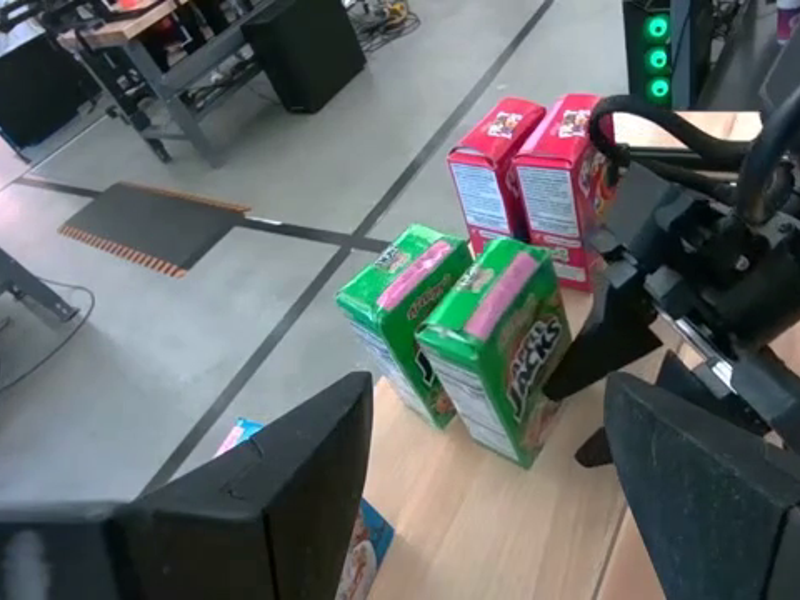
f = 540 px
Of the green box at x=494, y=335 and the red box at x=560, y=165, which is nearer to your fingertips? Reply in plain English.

The green box is nearest.

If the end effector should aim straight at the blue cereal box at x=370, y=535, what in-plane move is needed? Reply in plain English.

Slide 0.054 metres left and 0.172 metres down.

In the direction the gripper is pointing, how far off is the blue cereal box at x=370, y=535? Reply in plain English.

The blue cereal box at x=370, y=535: 0.146 metres.

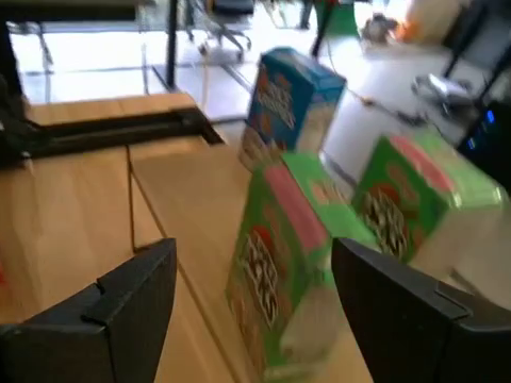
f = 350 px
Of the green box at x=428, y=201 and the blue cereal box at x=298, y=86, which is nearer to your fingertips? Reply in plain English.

The green box is nearest.

